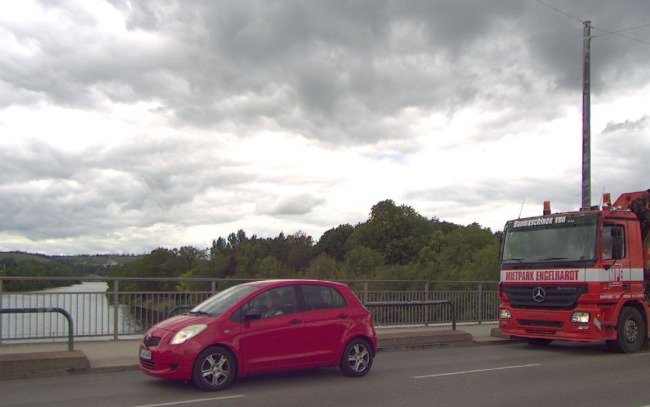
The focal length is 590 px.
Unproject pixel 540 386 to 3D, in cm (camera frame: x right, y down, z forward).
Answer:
(278, 227, 761)

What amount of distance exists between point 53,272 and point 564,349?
34.8 feet

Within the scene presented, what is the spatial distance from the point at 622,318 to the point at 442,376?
6286 mm

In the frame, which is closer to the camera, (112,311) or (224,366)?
(224,366)

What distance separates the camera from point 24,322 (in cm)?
1126

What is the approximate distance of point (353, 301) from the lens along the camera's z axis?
933 cm

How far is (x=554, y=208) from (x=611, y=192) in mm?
2734

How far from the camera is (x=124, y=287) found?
489 inches

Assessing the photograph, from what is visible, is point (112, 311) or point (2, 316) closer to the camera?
point (2, 316)

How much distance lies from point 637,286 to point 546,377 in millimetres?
6187

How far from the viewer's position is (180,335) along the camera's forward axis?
24.9 ft

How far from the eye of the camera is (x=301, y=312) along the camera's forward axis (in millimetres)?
8615

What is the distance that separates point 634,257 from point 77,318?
11972mm

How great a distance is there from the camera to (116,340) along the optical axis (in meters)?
11.3

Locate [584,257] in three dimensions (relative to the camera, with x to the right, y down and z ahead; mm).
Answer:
(5313, 1091, 12419)

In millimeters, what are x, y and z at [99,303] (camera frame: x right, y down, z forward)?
(-4806, 2022, 12108)

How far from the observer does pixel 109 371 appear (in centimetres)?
864

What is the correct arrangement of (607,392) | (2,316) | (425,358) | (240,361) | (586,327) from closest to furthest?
(607,392) → (240,361) → (425,358) → (2,316) → (586,327)

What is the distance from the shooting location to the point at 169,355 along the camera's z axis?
757 centimetres

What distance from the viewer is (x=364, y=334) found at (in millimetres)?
9382

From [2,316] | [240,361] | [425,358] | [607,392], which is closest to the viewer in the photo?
[607,392]

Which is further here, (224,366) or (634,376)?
(634,376)

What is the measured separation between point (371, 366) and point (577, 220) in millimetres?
7528
